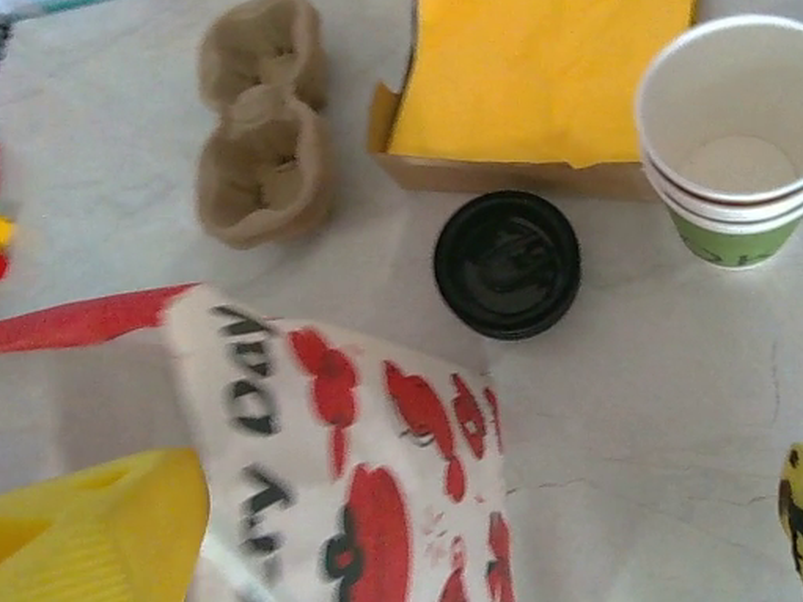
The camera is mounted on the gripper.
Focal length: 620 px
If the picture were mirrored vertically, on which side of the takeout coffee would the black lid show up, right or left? Left
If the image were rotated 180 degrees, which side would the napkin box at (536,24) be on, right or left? Left
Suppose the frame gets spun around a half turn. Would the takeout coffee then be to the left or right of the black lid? Left
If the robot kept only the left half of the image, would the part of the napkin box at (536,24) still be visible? No
